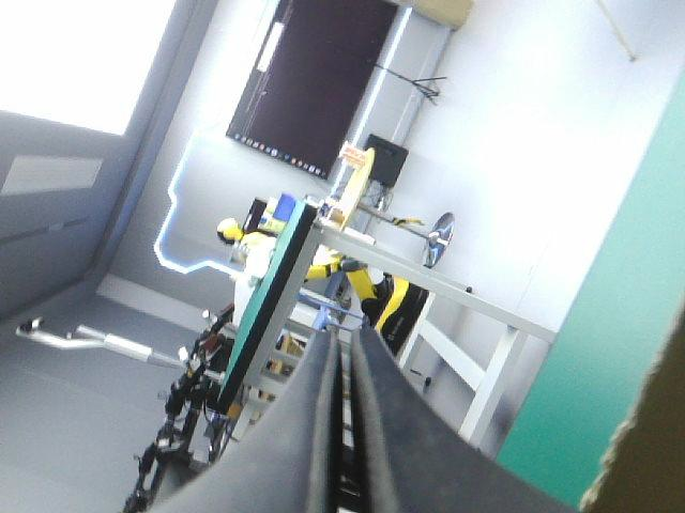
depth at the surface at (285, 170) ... 6.97m
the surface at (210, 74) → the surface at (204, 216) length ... 1.84m
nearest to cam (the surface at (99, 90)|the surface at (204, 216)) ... the surface at (99, 90)
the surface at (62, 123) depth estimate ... 4.37m
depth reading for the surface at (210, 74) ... 6.85m
